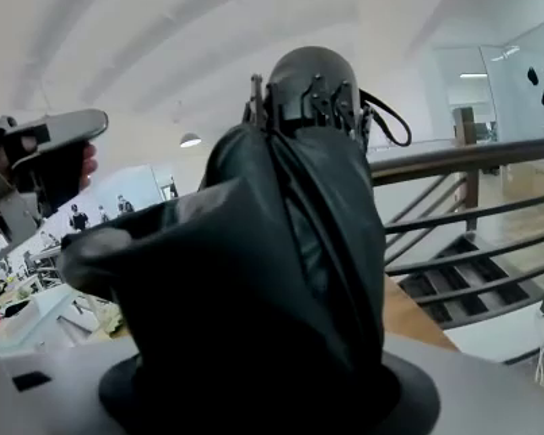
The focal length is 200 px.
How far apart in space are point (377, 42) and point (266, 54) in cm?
215.5

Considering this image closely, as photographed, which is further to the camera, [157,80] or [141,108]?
[141,108]

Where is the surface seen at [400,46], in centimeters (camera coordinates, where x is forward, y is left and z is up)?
(205.3, -178.3, 237.1)

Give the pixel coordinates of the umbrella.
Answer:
(285, 257)

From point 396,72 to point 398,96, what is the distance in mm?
398

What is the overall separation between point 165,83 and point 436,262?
187.56 inches

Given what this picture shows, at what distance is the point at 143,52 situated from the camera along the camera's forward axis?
7.657 feet

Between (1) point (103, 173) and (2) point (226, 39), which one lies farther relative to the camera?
(1) point (103, 173)

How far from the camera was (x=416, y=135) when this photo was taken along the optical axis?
107.85 inches

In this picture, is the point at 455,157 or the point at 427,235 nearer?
the point at 455,157

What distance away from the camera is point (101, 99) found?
2898 mm

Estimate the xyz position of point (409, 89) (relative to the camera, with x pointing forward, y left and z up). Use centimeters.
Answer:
(238.5, -203.6, 188.5)

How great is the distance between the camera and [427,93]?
6.978ft

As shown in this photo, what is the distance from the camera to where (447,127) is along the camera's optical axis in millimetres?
2171

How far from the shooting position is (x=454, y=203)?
1.670 metres

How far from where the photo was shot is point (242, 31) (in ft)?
8.776

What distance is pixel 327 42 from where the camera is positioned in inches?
136.47

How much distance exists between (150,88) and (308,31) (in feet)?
10.658
